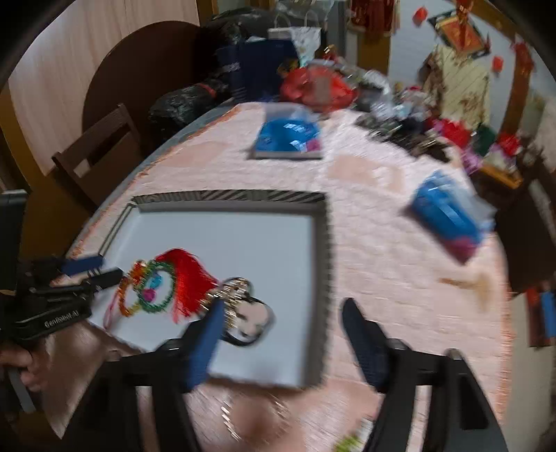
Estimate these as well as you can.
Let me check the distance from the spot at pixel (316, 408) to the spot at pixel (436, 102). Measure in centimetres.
290.0 centimetres

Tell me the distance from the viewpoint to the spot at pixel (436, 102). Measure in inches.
60.6 inches

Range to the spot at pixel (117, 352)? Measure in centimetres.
19.1 centimetres

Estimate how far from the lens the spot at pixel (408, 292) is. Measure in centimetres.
21.9 centimetres

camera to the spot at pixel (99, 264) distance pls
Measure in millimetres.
190 millimetres

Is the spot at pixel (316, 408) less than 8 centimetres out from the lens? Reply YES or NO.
NO

